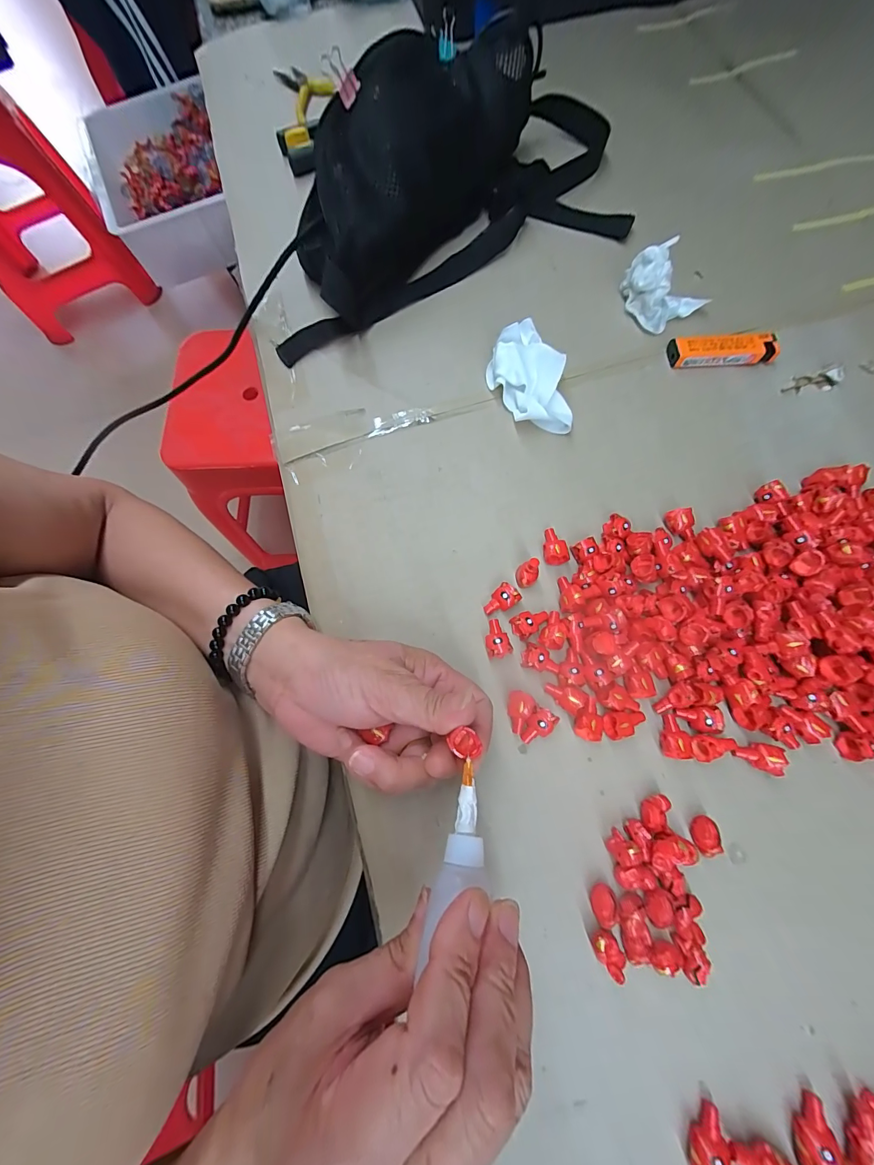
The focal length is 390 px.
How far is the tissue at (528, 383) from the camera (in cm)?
30.6
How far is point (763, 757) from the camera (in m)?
0.233
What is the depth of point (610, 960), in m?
0.210
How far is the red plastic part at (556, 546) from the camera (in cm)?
27.9
